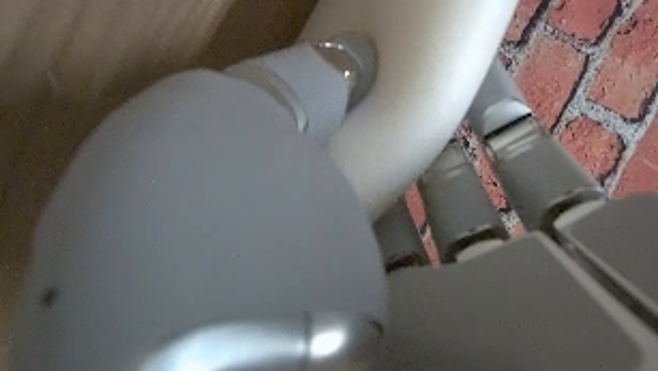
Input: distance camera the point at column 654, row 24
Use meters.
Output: Roughly 0.489 meters
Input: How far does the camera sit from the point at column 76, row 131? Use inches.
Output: Roughly 4.1 inches
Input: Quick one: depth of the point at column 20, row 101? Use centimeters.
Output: Roughly 8.9 centimeters
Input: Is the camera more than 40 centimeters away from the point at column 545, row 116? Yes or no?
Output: Yes
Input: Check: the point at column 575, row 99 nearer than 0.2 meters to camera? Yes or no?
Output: No
